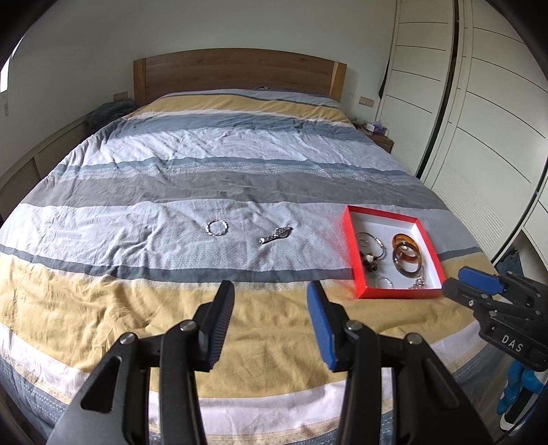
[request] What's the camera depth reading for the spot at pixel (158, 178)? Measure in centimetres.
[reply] ~50.6 centimetres
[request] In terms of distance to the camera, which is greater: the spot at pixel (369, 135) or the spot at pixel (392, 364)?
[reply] the spot at pixel (369, 135)
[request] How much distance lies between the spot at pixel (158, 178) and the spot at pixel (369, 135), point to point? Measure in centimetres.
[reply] ~171.0 centimetres
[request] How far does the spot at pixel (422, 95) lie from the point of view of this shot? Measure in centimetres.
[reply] ~109.7 centimetres
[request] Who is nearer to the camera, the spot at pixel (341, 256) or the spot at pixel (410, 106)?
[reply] the spot at pixel (341, 256)
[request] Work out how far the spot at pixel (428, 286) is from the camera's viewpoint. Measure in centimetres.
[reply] ~33.3 centimetres
